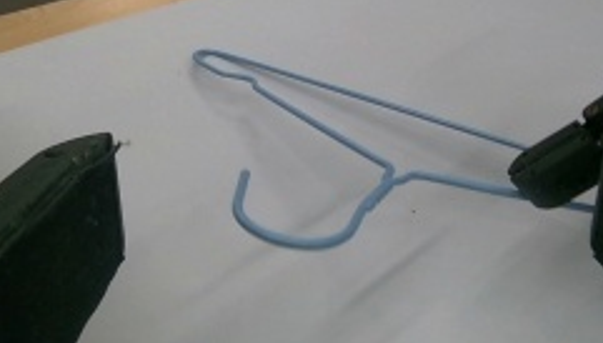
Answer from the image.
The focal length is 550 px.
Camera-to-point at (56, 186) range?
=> 0.077 meters
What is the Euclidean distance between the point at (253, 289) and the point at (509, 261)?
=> 0.140 meters
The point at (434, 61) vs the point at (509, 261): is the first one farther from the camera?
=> Yes
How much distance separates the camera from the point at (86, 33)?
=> 0.431 meters
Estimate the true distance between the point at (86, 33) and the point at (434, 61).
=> 0.283 meters
